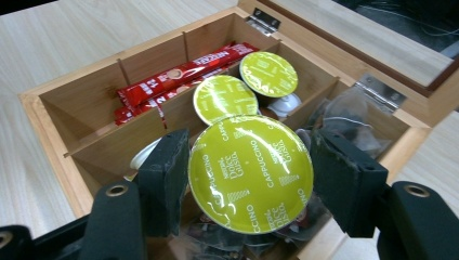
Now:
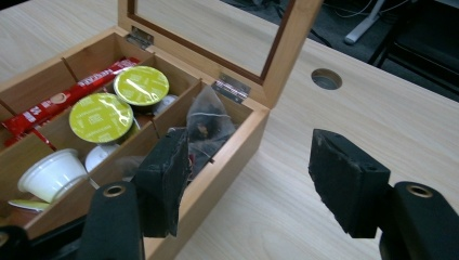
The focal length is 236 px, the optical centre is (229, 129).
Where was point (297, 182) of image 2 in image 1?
hidden
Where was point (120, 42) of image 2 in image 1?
[237, 24]
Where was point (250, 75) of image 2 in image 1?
[412, 82]
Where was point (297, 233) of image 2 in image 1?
out of view
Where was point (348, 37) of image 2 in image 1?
hidden
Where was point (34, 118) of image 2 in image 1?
[151, 91]
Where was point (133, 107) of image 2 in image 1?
[258, 97]
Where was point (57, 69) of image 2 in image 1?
[176, 43]
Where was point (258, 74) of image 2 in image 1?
[425, 83]
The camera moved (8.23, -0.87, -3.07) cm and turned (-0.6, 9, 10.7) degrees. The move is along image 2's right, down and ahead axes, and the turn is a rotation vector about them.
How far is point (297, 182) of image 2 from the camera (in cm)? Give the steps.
Same point in image 1: hidden, so can't triangulate
Depth ≈ 26.9 cm
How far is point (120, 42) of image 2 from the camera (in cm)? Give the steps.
Same point in image 1: (237, 24)
Lens distortion: small
Corrected for the turn = (237, 24) rotated by (0.6, -9, -10.7) degrees = (180, 23)
Parallax in x = 180 − 120 = 60 px
Pixels from centre = 180 − 229 = -49 px
Depth = (focal length × move right − pixels from centre × move ahead) ÷ parallax = (236 × 8.23 − (-49) × (-3.07)) ÷ 60 = (1942.28 − 150.43) ÷ 60 = 1791.85 ÷ 60 = 29.9 cm
